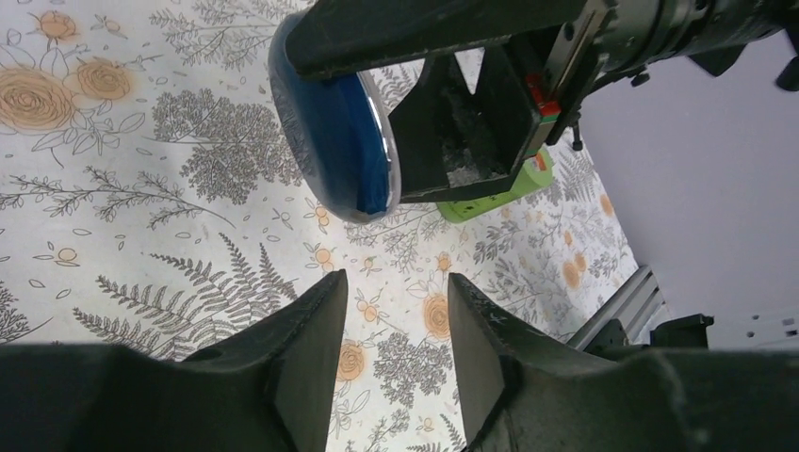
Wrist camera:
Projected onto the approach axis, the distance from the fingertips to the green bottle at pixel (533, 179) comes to 179 mm.
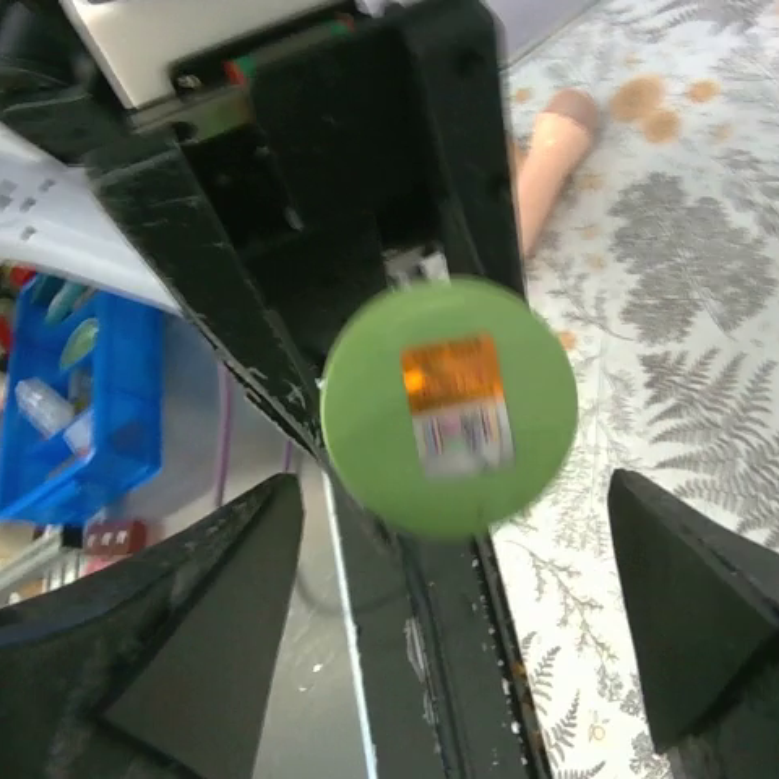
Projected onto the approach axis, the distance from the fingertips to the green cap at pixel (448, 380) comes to 13 mm.
